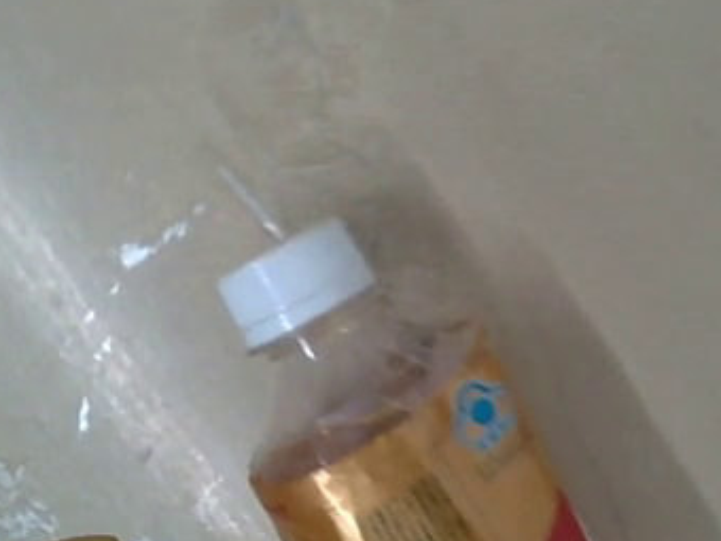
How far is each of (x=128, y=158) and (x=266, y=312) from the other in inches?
2.62

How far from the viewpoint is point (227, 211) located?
209 millimetres

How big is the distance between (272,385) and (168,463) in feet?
0.114

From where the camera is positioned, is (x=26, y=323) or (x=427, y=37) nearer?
(x=427, y=37)

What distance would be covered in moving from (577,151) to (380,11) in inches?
2.27

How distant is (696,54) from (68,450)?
185mm

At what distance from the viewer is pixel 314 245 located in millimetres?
171

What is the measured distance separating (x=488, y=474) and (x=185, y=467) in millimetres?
91

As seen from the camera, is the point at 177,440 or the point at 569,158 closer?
the point at 569,158

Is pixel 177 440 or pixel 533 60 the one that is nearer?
pixel 533 60

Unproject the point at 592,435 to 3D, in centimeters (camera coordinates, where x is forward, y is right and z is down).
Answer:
(20.8, 5.9, 4.2)

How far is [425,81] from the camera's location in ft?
0.654

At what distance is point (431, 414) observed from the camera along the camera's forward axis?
0.162 m

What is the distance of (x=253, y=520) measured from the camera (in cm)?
22.0

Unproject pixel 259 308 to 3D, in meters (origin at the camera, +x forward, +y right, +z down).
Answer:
(0.168, -0.020, 0.008)

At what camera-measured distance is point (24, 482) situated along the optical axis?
22.4 centimetres

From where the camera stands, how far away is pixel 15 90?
0.209 m

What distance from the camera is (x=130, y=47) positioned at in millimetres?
205

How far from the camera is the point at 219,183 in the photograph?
0.208 meters

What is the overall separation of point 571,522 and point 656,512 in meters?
0.055

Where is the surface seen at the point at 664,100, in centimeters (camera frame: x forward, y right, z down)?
(19.4, 7.3, -4.1)
